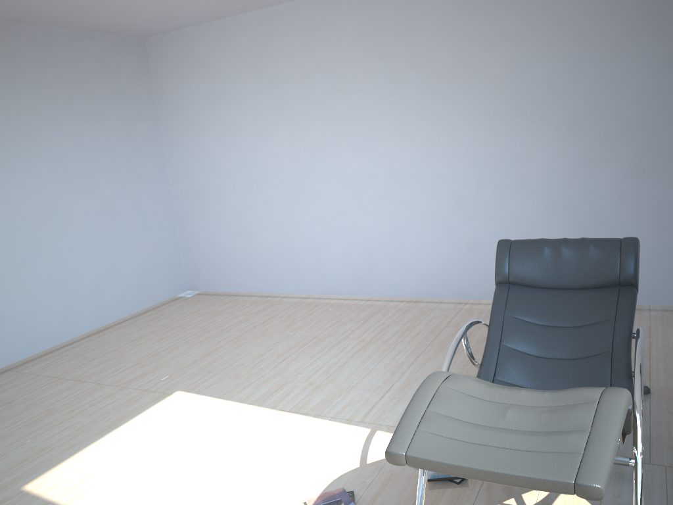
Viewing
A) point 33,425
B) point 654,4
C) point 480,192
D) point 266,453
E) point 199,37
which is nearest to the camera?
point 266,453

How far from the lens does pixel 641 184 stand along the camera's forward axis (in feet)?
14.8

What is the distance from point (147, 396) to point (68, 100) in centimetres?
310

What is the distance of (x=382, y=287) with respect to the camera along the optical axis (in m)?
5.77

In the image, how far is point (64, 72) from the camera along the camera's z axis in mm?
5535

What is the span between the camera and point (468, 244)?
5.26 metres

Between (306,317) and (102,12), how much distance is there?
10.7 feet

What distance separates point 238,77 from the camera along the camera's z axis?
6.00 m

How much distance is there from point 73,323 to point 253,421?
9.45 feet

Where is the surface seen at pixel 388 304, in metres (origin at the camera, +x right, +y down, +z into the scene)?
(0.51, 0.50, 5.67)

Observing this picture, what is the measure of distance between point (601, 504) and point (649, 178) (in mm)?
2889

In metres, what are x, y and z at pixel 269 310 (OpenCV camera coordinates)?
(-0.68, 0.59, 5.94)

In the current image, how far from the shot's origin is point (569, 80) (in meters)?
4.59

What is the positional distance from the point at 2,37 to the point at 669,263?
5.82 metres

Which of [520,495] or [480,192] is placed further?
[480,192]

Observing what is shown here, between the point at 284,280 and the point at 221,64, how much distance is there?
235 centimetres

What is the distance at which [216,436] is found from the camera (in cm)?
345

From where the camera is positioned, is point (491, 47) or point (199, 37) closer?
point (491, 47)

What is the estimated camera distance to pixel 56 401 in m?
4.24

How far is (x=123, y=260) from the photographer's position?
20.1 ft

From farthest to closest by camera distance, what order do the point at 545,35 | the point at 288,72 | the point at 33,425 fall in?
the point at 288,72 > the point at 545,35 > the point at 33,425

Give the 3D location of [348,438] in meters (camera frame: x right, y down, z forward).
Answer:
(0.07, 1.04, 3.25)

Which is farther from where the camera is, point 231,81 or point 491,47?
point 231,81
